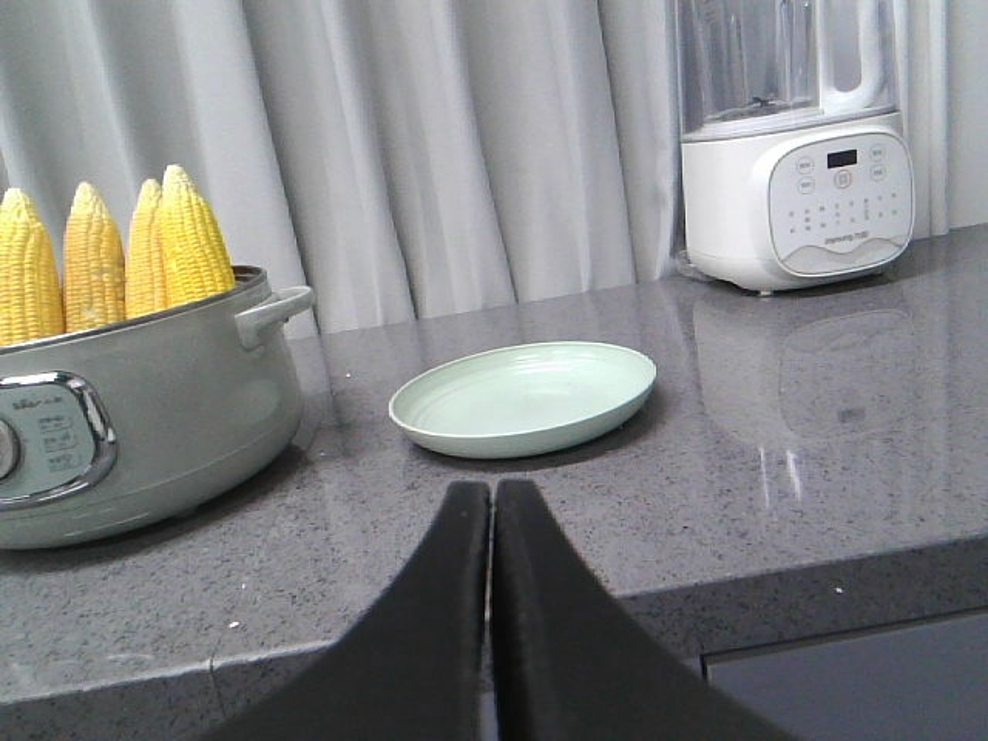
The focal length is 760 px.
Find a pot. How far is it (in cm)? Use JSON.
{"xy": [135, 417], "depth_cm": 45.0}
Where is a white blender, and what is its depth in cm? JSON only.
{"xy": [797, 165], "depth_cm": 73.5}
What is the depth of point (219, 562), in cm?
43.9
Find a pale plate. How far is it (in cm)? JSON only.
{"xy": [522, 400], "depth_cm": 59.6}
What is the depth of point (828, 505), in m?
0.40
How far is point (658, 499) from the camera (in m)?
0.43
